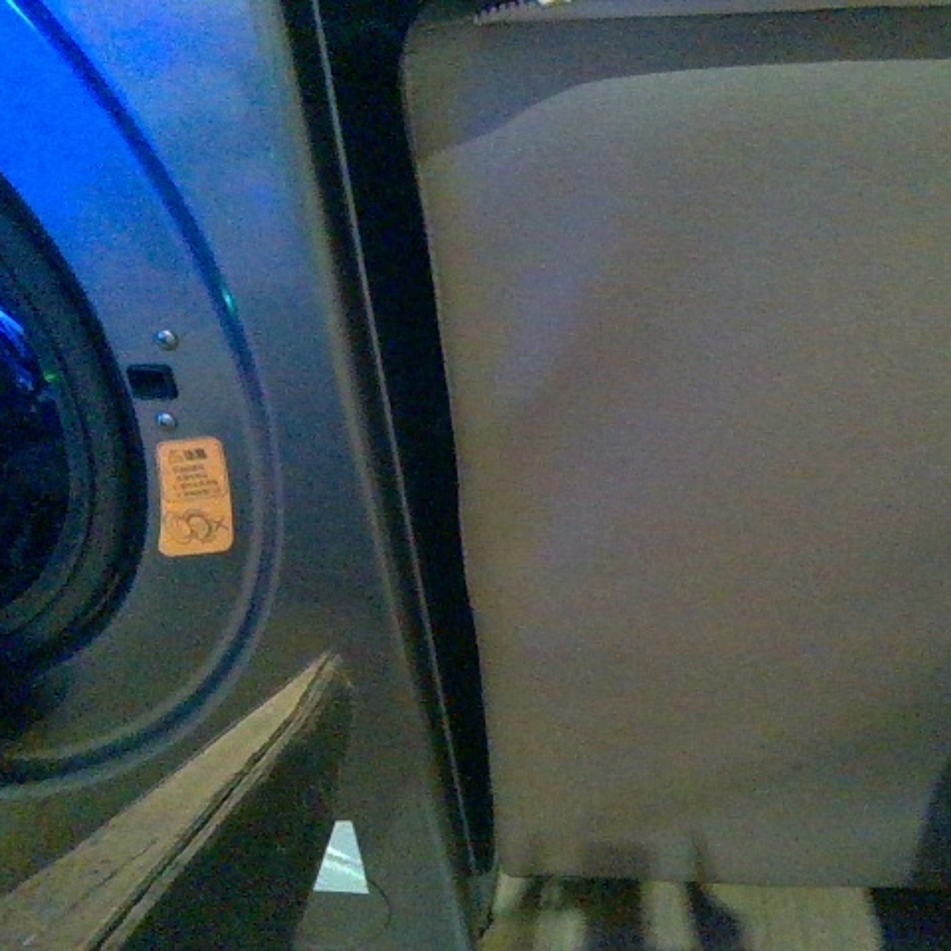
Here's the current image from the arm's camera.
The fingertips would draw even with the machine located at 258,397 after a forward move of 8.7 in.
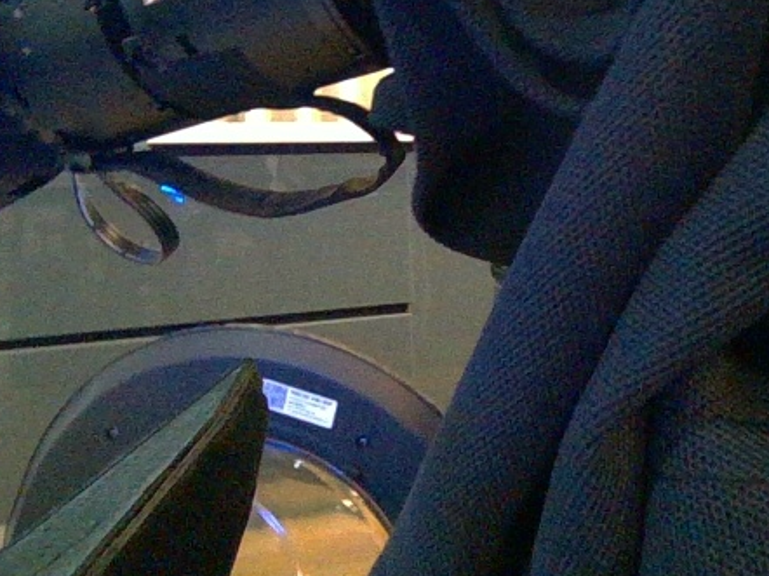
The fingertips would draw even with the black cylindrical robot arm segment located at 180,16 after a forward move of 2.4 in.
